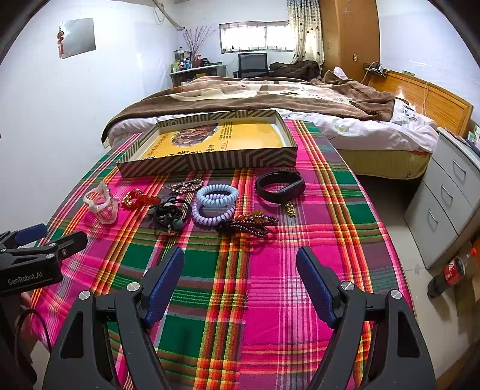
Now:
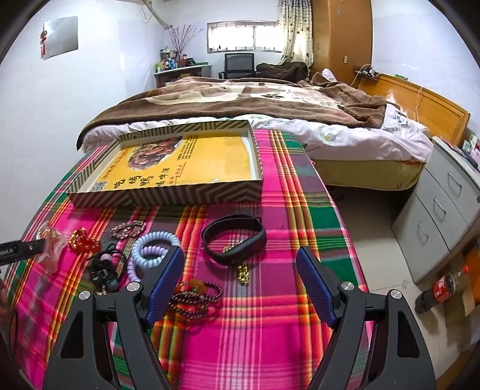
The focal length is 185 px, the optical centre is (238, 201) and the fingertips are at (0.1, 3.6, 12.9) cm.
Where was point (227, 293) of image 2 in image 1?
[280, 222]
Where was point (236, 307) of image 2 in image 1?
[288, 232]
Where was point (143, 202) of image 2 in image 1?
[198, 166]
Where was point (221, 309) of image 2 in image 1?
[277, 234]
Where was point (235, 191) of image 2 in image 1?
[275, 156]
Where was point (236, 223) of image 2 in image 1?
[279, 177]
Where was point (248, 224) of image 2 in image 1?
[289, 178]
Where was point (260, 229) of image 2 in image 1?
[300, 179]
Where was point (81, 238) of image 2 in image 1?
[136, 197]
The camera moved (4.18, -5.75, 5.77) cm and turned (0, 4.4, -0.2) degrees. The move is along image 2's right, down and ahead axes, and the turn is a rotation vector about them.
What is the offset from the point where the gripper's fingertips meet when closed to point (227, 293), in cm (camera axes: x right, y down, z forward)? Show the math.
Match in image 1: (280, 222)
Lens distortion: too large to triangulate
Depth by eye ≈ 15.1 cm
Right of the camera ≈ -1.0 cm
Down from the camera ≈ 8.2 cm
Offset = (right, down, depth) - fingertips = (-1.0, 8.2, 15.1) - (0.1, 3.6, 12.9) = (-1.1, 4.6, 2.2) cm
Between the fingers? no
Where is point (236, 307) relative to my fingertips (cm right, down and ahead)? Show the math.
Match in image 1: (288, 232)
Lens distortion: too large to triangulate
Depth by eye ≈ 14.1 cm
Right of the camera ≈ -0.2 cm
Down from the camera ≈ 9.2 cm
Offset = (right, down, depth) - fingertips = (-0.2, 9.2, 14.1) - (0.1, 3.6, 12.9) = (-0.3, 5.6, 1.2) cm
Between the fingers? no
